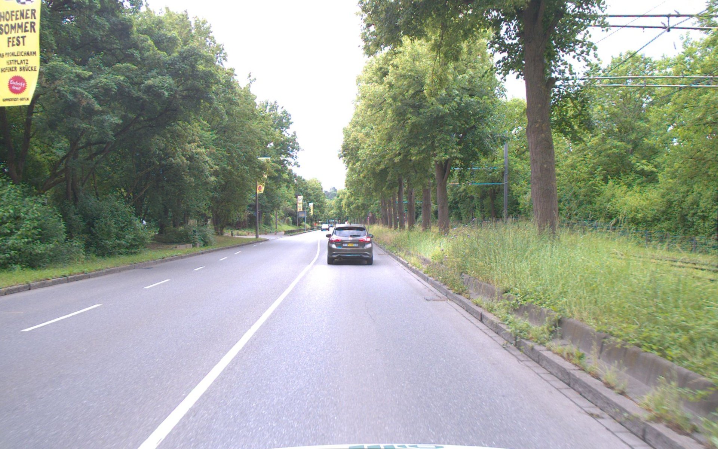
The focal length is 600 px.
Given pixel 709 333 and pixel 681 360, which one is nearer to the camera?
pixel 681 360

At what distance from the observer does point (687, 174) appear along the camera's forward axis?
3450 centimetres

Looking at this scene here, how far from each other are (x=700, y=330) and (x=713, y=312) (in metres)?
0.22

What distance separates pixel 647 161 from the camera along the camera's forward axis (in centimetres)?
4773

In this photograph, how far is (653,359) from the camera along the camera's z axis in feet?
17.6

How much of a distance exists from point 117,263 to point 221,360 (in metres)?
18.1

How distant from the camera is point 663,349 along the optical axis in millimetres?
5370

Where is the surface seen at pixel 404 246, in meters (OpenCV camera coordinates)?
(1.90, 1.21, 29.47)

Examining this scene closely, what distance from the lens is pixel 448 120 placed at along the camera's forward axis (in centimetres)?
2677

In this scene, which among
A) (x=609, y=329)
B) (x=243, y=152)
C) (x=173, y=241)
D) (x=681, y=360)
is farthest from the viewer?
(x=243, y=152)

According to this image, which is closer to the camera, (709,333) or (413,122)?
(709,333)

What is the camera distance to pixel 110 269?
20282 mm

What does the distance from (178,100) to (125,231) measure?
27.9 ft

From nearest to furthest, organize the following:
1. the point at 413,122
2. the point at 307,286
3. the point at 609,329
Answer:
the point at 609,329
the point at 307,286
the point at 413,122

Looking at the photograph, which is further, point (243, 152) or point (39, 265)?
point (243, 152)

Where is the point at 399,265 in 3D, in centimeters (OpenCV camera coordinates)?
(133, 166, 2347)

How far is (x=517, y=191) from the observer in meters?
67.6

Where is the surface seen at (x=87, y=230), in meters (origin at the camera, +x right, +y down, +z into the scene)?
(-11.78, 0.40, 25.63)

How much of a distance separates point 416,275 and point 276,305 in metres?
7.91

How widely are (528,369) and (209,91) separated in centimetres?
1860

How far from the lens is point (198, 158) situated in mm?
32681

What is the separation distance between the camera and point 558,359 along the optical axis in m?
6.37

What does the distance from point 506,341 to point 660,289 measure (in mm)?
2304
